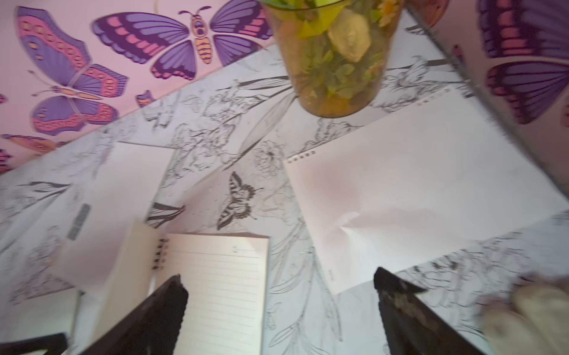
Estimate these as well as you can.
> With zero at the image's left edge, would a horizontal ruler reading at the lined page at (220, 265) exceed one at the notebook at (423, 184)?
no
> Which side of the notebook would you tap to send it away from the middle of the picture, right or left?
left
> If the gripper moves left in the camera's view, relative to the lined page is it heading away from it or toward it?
toward it
